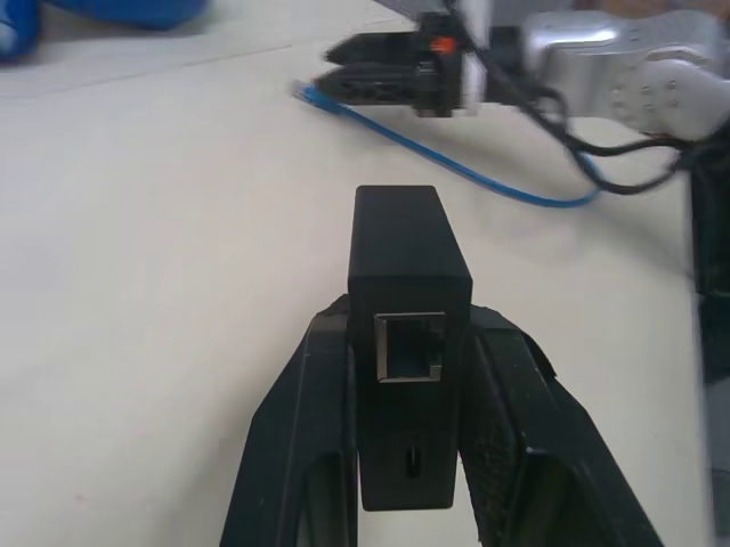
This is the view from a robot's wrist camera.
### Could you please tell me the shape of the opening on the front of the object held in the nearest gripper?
The opening is roughly square.

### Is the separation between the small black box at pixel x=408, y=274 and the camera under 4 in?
Yep

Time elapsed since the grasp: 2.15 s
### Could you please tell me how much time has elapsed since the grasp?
The time elapsed since the grasp is 2.15 s.

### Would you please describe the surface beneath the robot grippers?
It is a plain, pale off-white surface, like a tabletop.

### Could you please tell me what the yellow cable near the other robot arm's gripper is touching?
The cable near the other arm's gripper is blue rather than yellow, and it appears to be touching the tip of that gripper.

